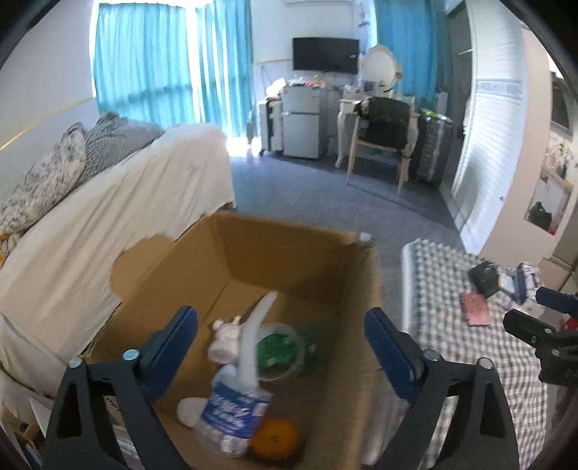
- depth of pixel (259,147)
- 2.530 meters
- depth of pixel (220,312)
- 0.358 meters
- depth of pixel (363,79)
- 1.698 meters
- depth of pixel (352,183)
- 1.811 meters
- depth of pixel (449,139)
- 1.455 meters
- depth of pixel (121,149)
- 0.874 meters
